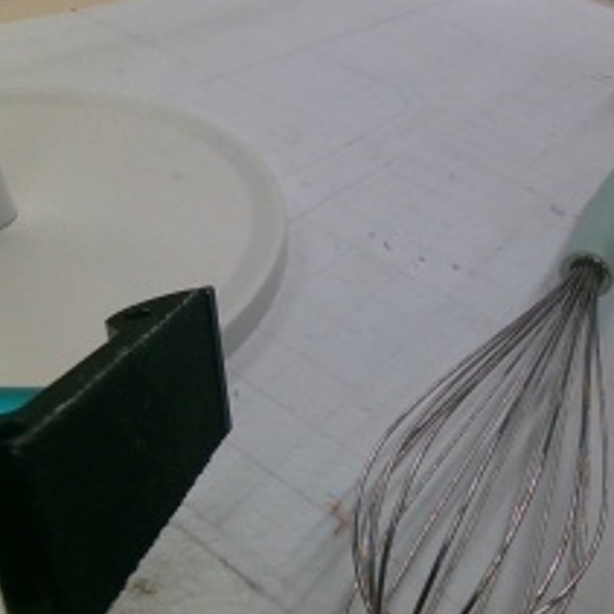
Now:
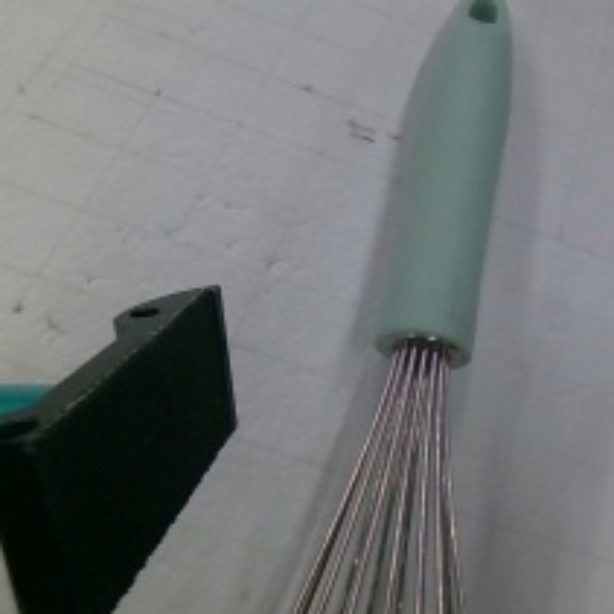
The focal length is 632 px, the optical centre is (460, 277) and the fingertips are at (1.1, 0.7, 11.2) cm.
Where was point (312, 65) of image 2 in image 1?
[533, 181]
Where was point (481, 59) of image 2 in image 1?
out of view
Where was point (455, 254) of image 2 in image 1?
[611, 235]
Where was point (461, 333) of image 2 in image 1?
[613, 266]
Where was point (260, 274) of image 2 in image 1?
[494, 252]
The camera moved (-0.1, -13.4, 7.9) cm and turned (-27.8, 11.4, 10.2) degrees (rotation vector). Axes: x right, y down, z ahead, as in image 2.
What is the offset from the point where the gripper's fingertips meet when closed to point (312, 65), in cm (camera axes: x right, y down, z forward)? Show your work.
In image 1: (533, 181)
Lens distortion: small
With the camera's turn undone = (533, 181) rotated by (27.8, -11.4, -10.2) degrees = (352, -191)
Parallax in y = -191 - 65 = -256 px
Pixels from centre = -191 - 277 = -468 px
Depth = (focal length * move down - pixels from centre * move ahead) / parallax = (632 * (-13.4) - (-468) * 7.9) / (-256) = (-8468.8 - (-3697.2)) / (-256) = -4771.6 / (-256) = 18.6 cm
Right of the camera = (x - centre x) * depth / focal length = (312 - 460) * 18.6 / 632 = -4.4 cm
Down from the camera = (y - centre y) * depth / focal length = (65 - 277) * 18.6 / 632 = -6.2 cm
From the fingertips = (right, down, depth) - fingertips = (-4.4, -6.2, 18.6) - (1.1, 0.7, 11.2) = (-5.5, -6.9, 7.4) cm
Between the fingers? no
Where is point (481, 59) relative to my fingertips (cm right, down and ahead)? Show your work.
In image 1: out of view, so can't triangulate
Depth by eye ~ 17.4 cm
Right of the camera = (x - centre x) * depth / focal length = (481 - 460) * 17.4 / 632 = 0.6 cm
Down from the camera = (y - centre y) * depth / focal length = (59 - 277) * 17.4 / 632 = -6.0 cm
From the fingertips = (right, down, depth) - fingertips = (0.6, -6.0, 17.4) - (1.1, 0.7, 11.2) = (-0.5, -6.7, 6.2) cm
Between the fingers? no
